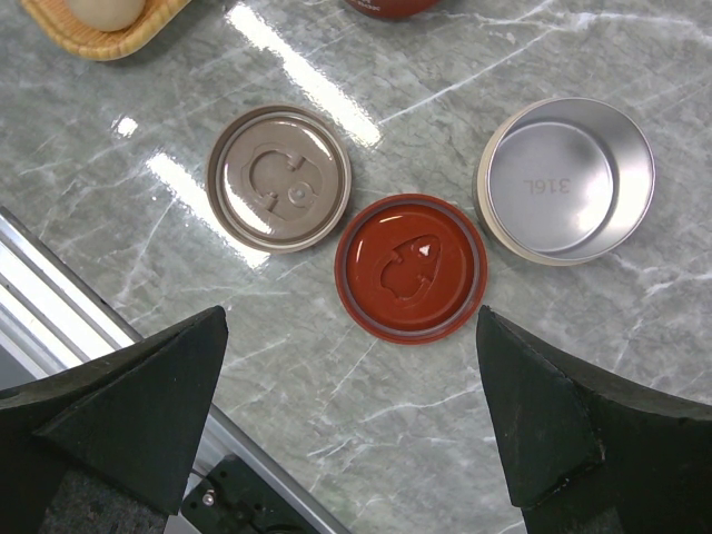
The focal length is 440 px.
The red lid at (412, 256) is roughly 11.8 cm across.
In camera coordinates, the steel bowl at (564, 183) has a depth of 33.5 cm.
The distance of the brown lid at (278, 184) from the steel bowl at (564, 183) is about 22.5 cm.
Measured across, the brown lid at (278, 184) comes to 11.7 cm.
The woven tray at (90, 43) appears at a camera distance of 34.2 cm.
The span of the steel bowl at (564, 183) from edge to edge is 11.5 cm.
